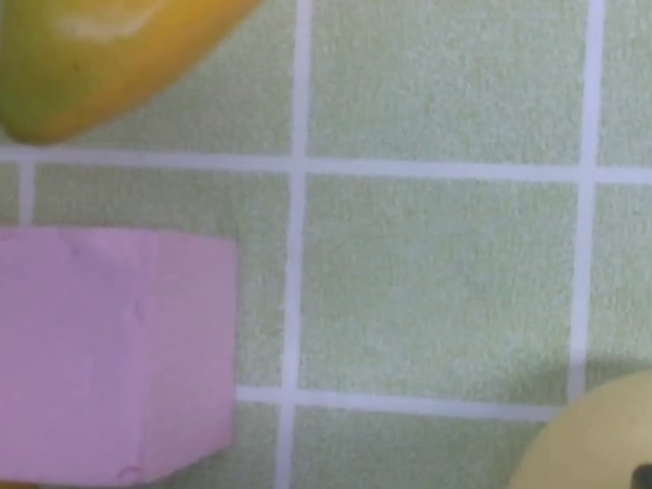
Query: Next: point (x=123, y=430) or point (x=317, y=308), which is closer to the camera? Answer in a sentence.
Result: I'd say point (x=123, y=430).
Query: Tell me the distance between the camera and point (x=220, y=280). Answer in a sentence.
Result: The camera is 172 mm from point (x=220, y=280).
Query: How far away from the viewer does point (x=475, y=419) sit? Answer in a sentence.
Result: The depth is 167 mm.
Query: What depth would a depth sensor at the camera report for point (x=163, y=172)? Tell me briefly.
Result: Depth: 185 mm.
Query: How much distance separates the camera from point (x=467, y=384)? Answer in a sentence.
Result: The depth is 168 mm.
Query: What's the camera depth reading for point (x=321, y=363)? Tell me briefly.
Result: About 175 mm from the camera.
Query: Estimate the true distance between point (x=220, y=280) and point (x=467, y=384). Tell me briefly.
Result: Just about 48 mm.
